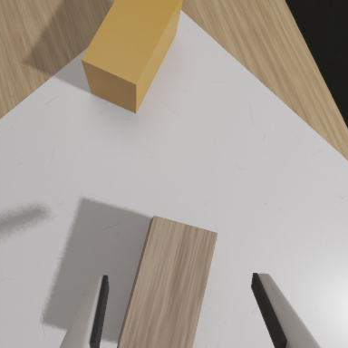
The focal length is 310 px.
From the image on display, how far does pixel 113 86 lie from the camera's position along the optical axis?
22.8 centimetres

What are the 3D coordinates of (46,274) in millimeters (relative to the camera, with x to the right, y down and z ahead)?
(-94, 75, 226)

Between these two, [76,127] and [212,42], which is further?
[212,42]

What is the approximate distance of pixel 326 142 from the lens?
0.902ft

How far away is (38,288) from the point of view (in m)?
0.223

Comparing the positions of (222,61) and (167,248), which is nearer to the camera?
(167,248)

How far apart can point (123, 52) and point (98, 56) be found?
0.018 meters

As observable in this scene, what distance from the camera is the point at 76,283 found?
0.227m

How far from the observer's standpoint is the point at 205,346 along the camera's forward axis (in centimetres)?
23.0

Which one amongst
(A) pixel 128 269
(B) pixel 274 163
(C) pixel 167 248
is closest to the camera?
(C) pixel 167 248

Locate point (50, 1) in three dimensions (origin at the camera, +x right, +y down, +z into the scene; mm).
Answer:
(-110, -153, 272)

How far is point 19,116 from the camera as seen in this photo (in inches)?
9.74

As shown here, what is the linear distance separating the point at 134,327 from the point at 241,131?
171 millimetres

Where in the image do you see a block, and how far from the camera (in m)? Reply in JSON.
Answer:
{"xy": [167, 286], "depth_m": 0.187}

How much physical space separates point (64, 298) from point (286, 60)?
0.271 metres

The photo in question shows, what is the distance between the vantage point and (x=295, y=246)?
0.253 m

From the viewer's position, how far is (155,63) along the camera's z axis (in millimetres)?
243

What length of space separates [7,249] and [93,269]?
66mm
